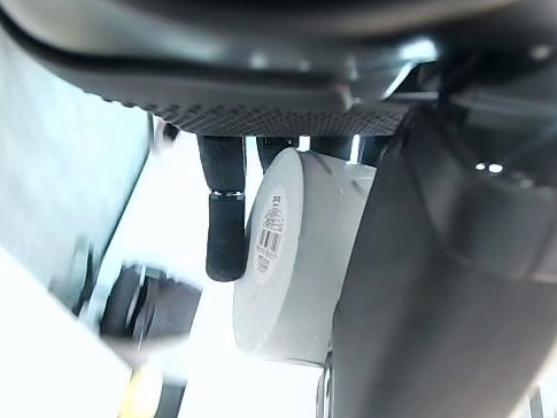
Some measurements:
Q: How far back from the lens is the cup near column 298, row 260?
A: It's about 9.1 cm away.
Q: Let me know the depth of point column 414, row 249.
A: Point column 414, row 249 sits about 4.8 cm away.
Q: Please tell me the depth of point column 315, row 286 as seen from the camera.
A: Roughly 9.1 cm from the viewpoint.
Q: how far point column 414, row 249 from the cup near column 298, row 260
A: My estimate is 4.5 cm.
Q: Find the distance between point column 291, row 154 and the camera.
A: 11.0 cm, roughly.
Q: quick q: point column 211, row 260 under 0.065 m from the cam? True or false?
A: False.
